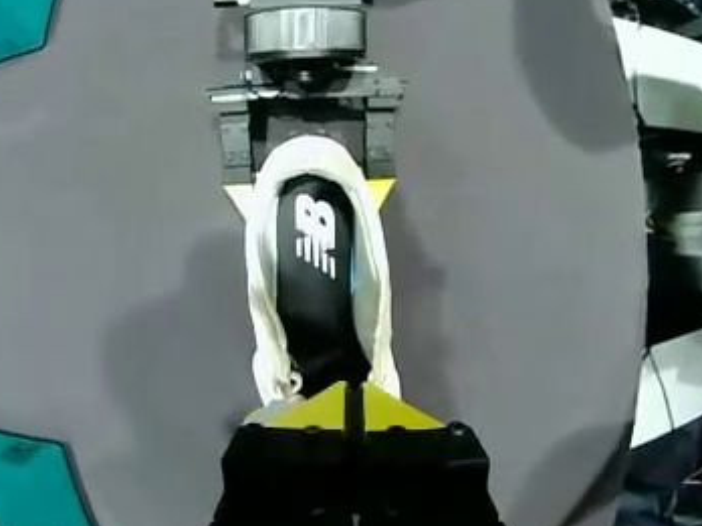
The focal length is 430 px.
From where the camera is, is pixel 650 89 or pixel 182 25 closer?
pixel 182 25

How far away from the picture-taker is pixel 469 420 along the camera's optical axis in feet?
1.212

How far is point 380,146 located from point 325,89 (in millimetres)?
56

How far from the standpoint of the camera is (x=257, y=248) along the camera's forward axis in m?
0.263

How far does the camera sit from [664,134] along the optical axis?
647 millimetres

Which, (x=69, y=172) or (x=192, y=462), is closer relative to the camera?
(x=69, y=172)

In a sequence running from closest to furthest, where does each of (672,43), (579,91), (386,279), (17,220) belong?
(386,279)
(17,220)
(579,91)
(672,43)

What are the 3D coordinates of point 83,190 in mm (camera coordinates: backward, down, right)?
(-324, -60, -239)

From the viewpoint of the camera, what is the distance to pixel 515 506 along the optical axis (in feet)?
1.255

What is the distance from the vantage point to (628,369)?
0.384 meters

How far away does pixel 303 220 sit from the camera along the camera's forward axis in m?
0.306

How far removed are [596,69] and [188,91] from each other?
40.1 centimetres

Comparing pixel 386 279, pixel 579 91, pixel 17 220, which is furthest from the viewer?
pixel 579 91

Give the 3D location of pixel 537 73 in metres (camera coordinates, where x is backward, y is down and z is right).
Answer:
(-0.353, -0.180, 0.179)

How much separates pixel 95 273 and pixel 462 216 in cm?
32.6

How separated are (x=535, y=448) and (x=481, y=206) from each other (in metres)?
0.253

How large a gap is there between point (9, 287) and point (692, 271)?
0.995 meters

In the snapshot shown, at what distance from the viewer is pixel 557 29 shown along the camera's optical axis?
0.352 m

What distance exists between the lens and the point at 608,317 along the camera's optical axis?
1.236ft

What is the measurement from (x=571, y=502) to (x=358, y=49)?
0.502 m

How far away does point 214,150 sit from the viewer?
1.093 ft

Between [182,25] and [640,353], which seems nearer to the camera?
[182,25]

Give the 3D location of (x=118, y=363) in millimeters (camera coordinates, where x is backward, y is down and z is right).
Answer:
(-337, 94, -209)
